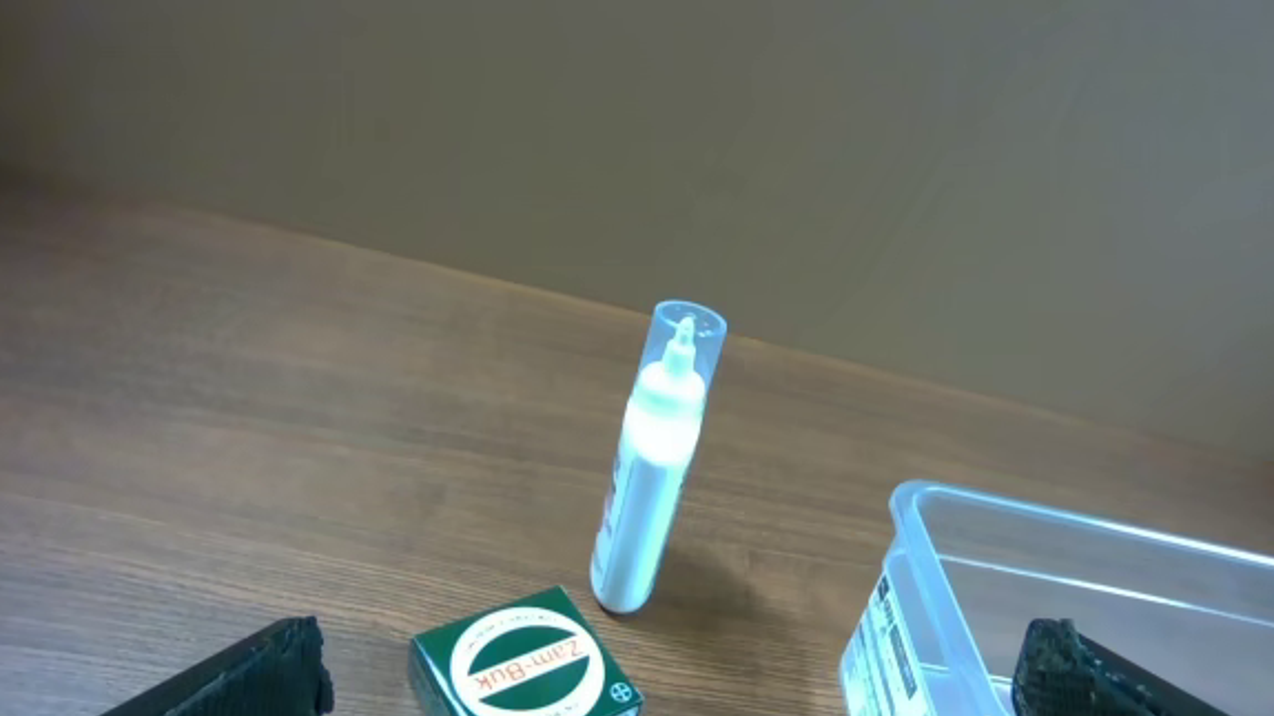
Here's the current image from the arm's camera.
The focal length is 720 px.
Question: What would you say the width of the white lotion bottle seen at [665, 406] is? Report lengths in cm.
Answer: 2.9 cm.

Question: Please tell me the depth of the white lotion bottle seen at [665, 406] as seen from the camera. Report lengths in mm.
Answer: 287 mm.

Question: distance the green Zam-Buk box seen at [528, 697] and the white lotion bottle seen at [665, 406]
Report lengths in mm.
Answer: 118 mm.

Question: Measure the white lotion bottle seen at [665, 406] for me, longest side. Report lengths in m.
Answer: 0.140 m.

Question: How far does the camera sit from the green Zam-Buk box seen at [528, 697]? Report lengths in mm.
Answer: 254 mm.

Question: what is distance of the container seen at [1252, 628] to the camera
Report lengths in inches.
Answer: 12.4 in.

